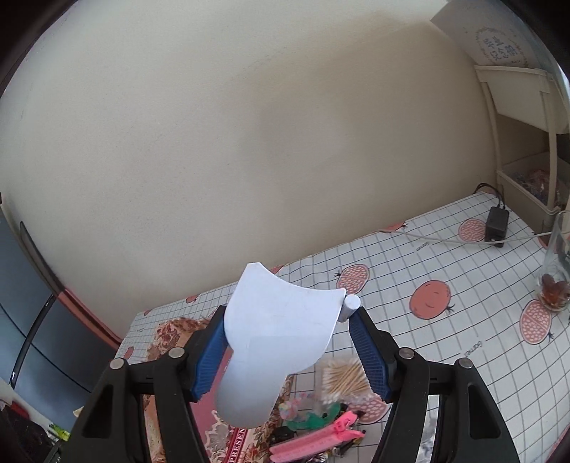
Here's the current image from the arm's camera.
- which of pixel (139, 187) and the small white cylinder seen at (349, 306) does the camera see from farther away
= pixel (139, 187)
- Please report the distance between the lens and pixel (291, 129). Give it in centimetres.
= 39.1
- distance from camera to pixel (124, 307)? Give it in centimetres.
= 90.4
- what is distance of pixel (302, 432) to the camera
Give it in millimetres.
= 194
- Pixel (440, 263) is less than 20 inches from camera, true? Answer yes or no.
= yes
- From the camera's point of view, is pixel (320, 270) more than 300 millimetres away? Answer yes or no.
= yes
